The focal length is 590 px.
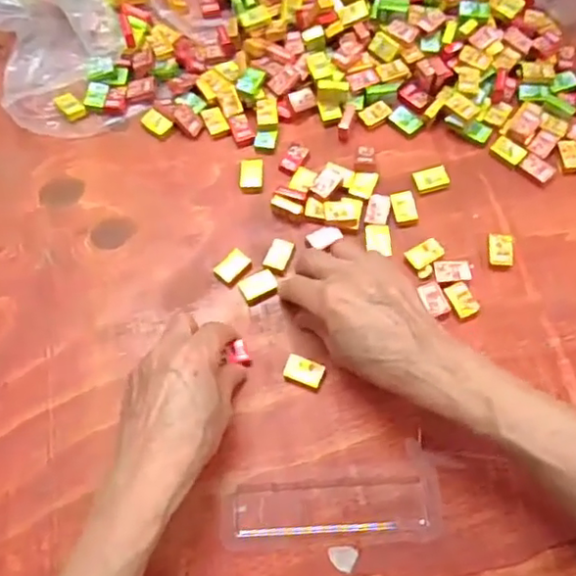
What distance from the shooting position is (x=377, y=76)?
50.3 cm

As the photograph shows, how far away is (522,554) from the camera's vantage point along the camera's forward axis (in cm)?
37.3

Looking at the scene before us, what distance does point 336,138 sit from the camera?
0.497m

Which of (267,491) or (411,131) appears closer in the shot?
(267,491)

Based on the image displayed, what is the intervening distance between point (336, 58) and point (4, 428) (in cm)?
39.0

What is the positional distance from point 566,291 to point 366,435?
0.607ft

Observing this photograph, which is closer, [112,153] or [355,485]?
[355,485]

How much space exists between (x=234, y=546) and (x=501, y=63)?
43.1cm

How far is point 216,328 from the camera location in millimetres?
382

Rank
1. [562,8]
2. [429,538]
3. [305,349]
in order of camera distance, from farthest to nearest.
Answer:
[562,8]
[305,349]
[429,538]

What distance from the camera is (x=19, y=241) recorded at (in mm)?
469

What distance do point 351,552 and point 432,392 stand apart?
0.395 feet

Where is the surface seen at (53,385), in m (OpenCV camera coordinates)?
(-0.167, 0.070, 0.422)

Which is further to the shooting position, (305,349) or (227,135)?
(227,135)

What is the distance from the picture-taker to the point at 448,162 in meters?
0.483

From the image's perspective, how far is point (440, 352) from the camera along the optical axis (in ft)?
1.153

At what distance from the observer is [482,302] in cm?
44.1

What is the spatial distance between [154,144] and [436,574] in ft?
1.267

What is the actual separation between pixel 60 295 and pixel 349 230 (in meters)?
0.227

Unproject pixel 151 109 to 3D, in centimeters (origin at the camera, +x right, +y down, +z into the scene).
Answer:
(-11.8, -15.4, 50.9)

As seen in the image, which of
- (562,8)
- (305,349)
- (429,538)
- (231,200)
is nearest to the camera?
(429,538)

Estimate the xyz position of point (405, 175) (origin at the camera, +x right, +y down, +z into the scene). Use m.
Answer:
(0.094, -0.090, 0.475)

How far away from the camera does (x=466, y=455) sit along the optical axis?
1.288 ft
